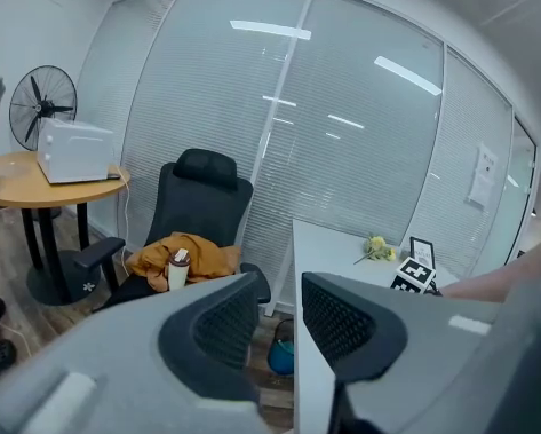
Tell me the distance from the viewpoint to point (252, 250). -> 1172 millimeters.
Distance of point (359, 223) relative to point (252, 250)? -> 730 millimeters.
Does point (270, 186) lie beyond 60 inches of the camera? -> No.
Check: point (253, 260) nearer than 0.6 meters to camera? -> No.
